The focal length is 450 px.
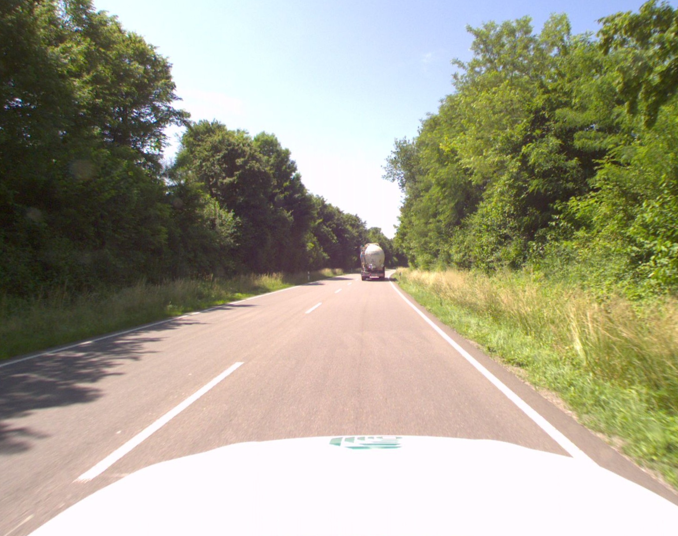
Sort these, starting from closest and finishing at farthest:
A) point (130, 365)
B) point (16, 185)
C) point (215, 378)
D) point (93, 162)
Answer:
point (215, 378), point (130, 365), point (93, 162), point (16, 185)

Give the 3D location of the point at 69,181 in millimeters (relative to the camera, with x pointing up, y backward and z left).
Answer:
(3813, -20698, 11936)

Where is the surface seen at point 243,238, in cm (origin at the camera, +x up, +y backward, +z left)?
(248, -3913, 810)

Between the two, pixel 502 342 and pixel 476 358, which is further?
pixel 502 342

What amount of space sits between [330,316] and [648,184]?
9104 mm

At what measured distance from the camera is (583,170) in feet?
50.9

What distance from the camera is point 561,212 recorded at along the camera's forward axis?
54.1ft

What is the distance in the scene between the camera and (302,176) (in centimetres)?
5792

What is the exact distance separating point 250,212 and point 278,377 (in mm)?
36906

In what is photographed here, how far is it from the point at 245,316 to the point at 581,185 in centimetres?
1343

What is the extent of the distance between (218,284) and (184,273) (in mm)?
2152

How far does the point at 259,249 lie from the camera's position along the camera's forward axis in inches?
1693

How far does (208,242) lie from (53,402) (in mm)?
29824

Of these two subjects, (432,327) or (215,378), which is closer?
(215,378)

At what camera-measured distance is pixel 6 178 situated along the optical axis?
1777 cm

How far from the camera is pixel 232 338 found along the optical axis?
32.6 ft

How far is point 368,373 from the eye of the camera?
649 cm

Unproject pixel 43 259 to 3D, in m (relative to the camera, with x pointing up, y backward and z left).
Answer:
(0.29, -16.53, 10.42)

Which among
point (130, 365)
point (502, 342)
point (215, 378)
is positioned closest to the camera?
point (215, 378)

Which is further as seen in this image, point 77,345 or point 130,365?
point 77,345

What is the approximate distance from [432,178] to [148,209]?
66.2 ft

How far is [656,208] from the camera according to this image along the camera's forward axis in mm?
8578

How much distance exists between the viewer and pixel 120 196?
1967 cm
